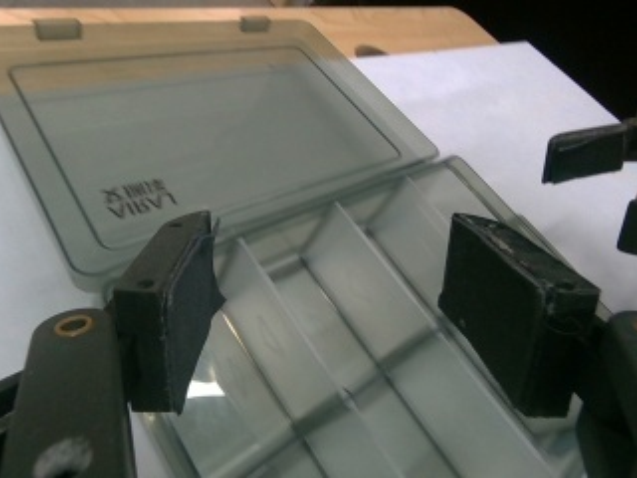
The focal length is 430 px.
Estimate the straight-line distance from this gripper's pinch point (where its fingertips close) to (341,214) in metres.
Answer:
0.068

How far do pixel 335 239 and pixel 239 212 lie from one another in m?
0.054

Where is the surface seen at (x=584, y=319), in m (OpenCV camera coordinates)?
(0.041, 0.013, 0.070)

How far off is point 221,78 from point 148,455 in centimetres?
21.3

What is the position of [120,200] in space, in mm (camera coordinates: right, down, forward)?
(-88, -17, 186)

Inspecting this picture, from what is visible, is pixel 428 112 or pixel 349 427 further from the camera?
pixel 428 112

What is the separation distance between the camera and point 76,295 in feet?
0.512

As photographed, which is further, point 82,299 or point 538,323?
point 82,299

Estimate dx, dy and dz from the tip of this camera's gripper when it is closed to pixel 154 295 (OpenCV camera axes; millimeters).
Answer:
(-28, 7, -44)

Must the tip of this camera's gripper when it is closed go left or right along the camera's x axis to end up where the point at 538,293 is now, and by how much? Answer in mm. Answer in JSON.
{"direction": "right", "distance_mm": 33}

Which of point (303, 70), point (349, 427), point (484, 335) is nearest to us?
point (484, 335)

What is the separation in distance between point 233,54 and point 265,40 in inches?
1.64

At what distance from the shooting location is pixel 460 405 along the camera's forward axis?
0.545ft

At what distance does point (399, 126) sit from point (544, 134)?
165 mm

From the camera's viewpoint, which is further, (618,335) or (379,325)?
(379,325)

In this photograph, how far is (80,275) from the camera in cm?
15.6

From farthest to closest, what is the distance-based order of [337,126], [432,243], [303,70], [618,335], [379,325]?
[303,70], [337,126], [432,243], [379,325], [618,335]

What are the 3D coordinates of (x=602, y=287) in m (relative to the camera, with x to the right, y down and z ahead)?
(0.187, 0.032, 0.299)

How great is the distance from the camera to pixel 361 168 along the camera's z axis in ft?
0.886

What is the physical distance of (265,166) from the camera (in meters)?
0.238

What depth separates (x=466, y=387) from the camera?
0.161m

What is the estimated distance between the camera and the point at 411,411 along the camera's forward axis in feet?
0.610

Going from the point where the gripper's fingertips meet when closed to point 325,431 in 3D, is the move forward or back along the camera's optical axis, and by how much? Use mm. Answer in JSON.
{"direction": "forward", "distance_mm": 35}

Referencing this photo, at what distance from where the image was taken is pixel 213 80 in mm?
260

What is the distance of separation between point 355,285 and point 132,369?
0.412 feet

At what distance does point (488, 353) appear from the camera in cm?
8.4

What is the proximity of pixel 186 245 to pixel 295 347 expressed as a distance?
0.072 metres
